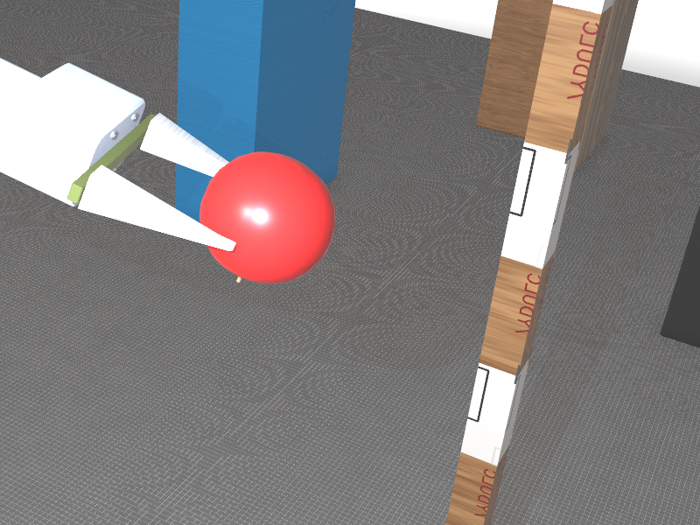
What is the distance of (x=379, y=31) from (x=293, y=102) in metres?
2.007

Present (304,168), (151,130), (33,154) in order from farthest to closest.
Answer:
(151,130)
(304,168)
(33,154)

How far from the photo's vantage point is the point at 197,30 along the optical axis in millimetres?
2318

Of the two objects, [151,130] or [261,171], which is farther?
[151,130]

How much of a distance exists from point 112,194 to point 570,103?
587mm

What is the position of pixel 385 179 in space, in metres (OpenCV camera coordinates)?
(0.107, -0.251, 2.941)

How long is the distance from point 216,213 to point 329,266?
1.912m

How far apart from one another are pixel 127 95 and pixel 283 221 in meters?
0.128

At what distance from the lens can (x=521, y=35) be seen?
3.235 metres

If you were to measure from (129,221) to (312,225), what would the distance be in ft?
0.319

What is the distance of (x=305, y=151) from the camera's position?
2.657m

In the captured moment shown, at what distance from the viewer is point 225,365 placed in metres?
2.021

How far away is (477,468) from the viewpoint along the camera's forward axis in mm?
1194

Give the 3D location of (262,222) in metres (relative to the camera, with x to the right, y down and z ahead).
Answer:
(-0.047, -0.021, 0.515)

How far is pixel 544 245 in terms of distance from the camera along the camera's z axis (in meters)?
1.034

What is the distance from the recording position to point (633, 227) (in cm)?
283.0

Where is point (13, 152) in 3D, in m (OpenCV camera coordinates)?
(-0.177, -0.058, 0.511)

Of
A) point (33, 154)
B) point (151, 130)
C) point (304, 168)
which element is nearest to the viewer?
point (33, 154)

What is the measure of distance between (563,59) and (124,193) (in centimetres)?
57.6

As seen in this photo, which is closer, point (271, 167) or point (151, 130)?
point (271, 167)

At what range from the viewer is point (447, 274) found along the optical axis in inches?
97.01

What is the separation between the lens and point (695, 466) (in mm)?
1891
